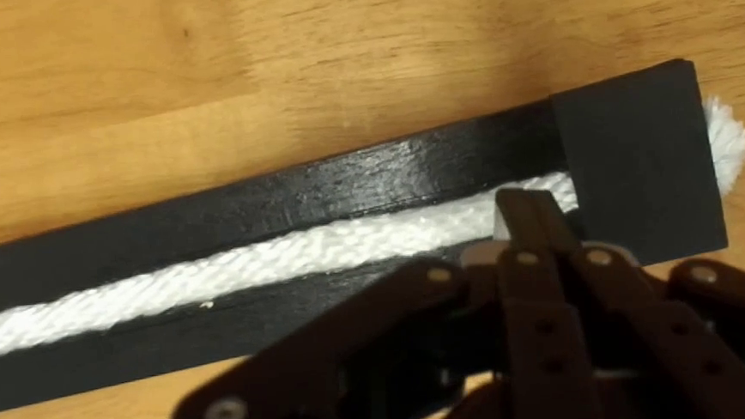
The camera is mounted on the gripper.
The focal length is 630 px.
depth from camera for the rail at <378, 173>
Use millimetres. 235
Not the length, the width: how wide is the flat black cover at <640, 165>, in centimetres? 4.9
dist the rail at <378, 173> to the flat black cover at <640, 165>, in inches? 3.7
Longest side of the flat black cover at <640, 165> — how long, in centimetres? 6.9
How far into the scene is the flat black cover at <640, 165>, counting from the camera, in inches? 8.9
